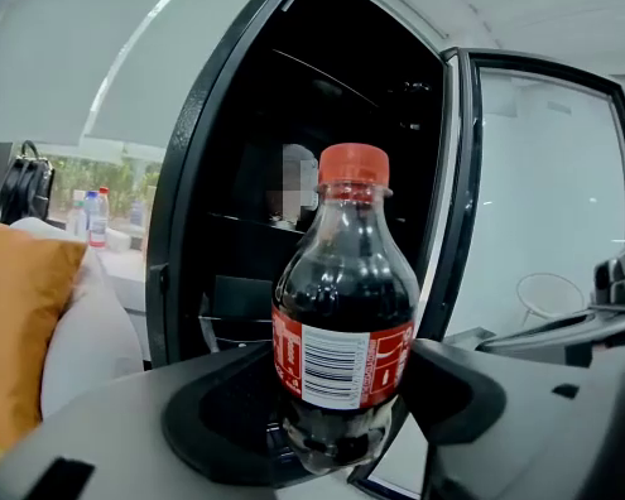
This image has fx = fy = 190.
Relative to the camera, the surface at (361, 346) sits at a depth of 0.049 m.
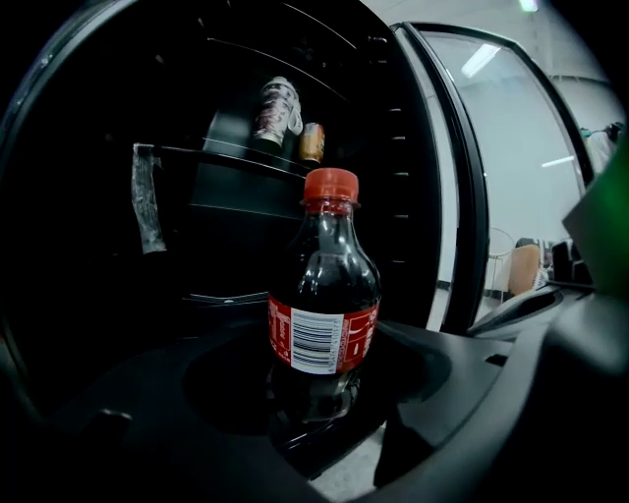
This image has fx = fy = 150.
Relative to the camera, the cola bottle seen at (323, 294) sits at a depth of 0.051 m.
